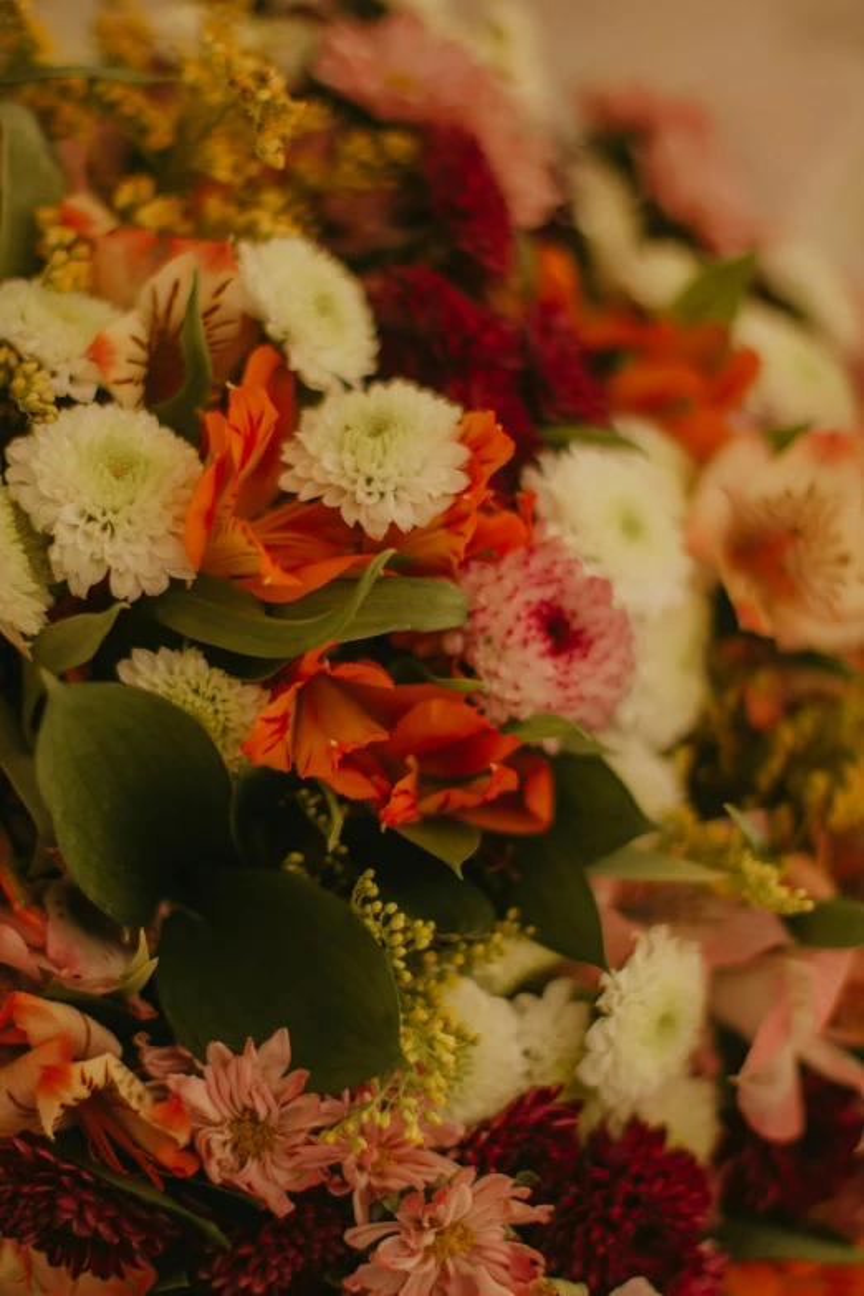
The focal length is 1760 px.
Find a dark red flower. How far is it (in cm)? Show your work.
Pixel: (467, 197)
Edges: (436, 126), (502, 273)
Apparent span = √((502 − 436)² + (273 − 126)²) = 161 px
Real span ≈ 4.7 cm
Distance = focal length × real span / apparent span = 1760 × 4.7 / 161 = 51.4 cm
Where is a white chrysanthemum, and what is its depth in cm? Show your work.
Pixel: (644, 1020)
Edges: (606, 1109), (679, 940)
Apparent span = √((679 − 606)² + (1109 − 940)²) = 184 px
Real span ≈ 4.8 cm
Distance = focal length × real span / apparent span = 1760 × 4.8 / 184 = 45.9 cm
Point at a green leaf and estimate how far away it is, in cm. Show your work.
Pixel: (282, 977)
Edges: (168, 919), (398, 1036)
Apparent span = √((398 − 168)² + (1036 − 919)²) = 258 px
Real span ≈ 6.2 cm
Distance = focal length × real span / apparent span = 1760 × 6.2 / 258 = 42.3 cm
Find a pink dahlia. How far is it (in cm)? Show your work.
Pixel: (543, 638)
Edges: (480, 560), (609, 715)
Apparent span = √((609 − 480)² + (715 − 560)²) = 202 px
Real span ≈ 5.1 cm
Distance = focal length × real span / apparent span = 1760 × 5.1 / 202 = 44.4 cm
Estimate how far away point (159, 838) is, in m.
0.431
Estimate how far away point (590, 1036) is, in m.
0.449
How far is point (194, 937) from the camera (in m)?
0.430
